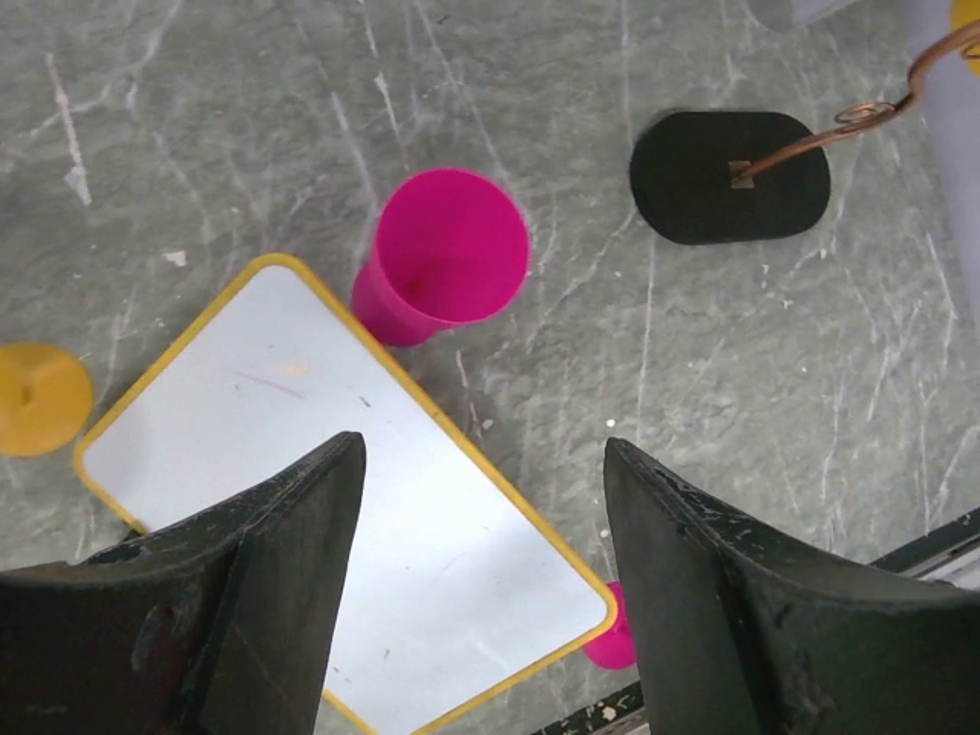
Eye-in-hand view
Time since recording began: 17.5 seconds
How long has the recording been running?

The recording has been running for 17.5 seconds.

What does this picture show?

A dark two-fingered gripper hovers over a worn grey surface holding a bright pink cup, a yellow-edged white board and a few other items.

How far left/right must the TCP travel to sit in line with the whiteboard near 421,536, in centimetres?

Left by 4.2 cm

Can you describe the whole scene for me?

Seen from above, a scuffed grey surface holds a bright pink cup beside a white board with a yellow border. A black base with rounded ends and a bent copper-coloured wire sits at the upper right, and a round yellow-orange object is at the left edge. Two dark gripper fingers reach in from the bottom.

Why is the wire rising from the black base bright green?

It isn't green; it's copper-coloured.

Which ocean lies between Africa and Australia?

The Indian Ocean

